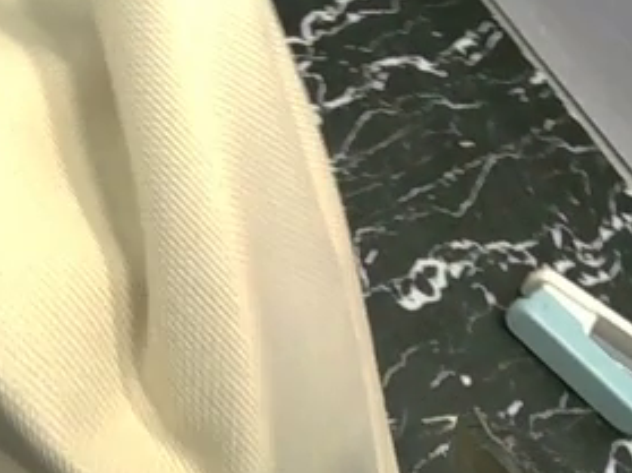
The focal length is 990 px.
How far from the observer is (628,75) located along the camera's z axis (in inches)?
26.79

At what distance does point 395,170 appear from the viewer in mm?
623

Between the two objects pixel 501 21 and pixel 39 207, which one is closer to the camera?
pixel 39 207

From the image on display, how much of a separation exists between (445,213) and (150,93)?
20.00 inches

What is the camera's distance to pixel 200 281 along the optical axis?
0.391ft

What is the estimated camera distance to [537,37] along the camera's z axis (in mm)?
708

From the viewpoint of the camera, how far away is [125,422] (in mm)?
119

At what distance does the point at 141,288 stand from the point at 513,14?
24.85 inches

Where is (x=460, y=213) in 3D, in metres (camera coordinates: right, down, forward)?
(0.090, -0.013, 0.624)

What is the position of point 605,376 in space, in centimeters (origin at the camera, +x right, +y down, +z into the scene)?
(16.6, 8.1, 56.9)

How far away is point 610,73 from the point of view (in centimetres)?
68.8

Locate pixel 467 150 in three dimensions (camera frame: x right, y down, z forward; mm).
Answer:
(97, -55, 648)

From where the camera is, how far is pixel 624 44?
0.674 m

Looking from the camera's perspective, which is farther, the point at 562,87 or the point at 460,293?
the point at 562,87

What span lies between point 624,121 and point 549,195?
0.085 m

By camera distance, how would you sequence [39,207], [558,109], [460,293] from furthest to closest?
[558,109], [460,293], [39,207]

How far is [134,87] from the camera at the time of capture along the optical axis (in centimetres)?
12.4

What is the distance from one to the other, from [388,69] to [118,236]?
550mm

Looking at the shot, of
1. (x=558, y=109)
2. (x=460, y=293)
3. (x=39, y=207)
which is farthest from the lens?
(x=558, y=109)

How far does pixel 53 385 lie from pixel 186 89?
4.0 cm

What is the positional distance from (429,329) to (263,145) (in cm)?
45.8

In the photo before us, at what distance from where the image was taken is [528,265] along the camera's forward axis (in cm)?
62.2
